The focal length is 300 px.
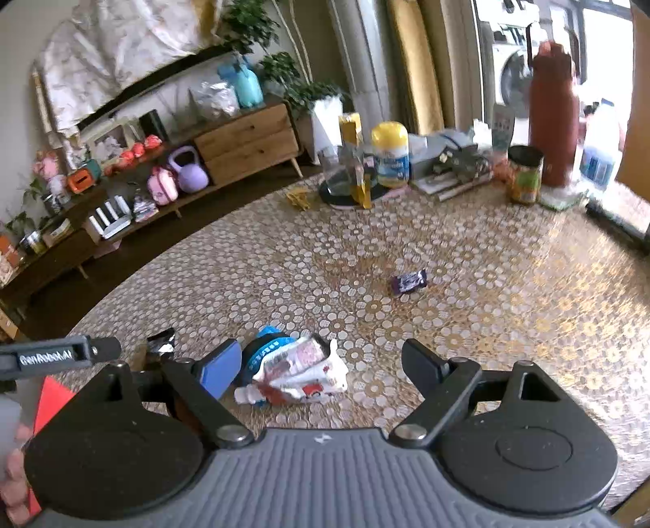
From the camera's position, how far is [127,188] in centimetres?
151.5

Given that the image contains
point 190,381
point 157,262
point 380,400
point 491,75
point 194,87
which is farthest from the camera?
point 194,87

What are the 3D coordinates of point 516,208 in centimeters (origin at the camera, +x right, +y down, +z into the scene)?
(31.0, -10.0, 40.6)

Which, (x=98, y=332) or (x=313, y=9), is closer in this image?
(x=98, y=332)

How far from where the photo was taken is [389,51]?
1.246m

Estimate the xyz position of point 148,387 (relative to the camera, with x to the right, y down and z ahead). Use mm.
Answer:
(-54, 36, 78)

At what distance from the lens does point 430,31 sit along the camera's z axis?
1099mm

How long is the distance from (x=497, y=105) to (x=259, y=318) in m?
0.566

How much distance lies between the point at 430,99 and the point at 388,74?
257mm

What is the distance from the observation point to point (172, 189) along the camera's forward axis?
4.876 ft

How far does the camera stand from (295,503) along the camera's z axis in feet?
0.126

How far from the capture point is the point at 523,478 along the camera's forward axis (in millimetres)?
36

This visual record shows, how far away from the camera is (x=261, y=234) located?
1.675 ft

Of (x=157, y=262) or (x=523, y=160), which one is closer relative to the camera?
(x=523, y=160)

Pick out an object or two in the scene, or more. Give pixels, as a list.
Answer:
- blue wrapper (266, 347)

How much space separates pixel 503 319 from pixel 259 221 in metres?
0.424

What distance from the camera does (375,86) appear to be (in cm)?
137.3

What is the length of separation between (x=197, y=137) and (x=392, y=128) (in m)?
1.241
